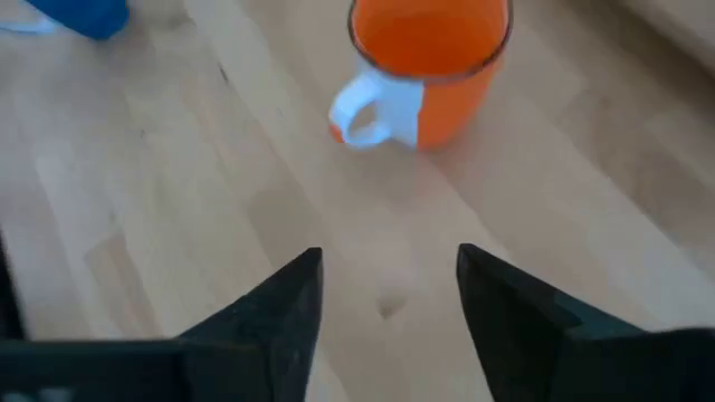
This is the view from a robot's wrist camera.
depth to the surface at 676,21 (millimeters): 244
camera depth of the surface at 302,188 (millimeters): 284
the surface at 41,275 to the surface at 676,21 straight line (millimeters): 505
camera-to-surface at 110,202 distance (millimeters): 301
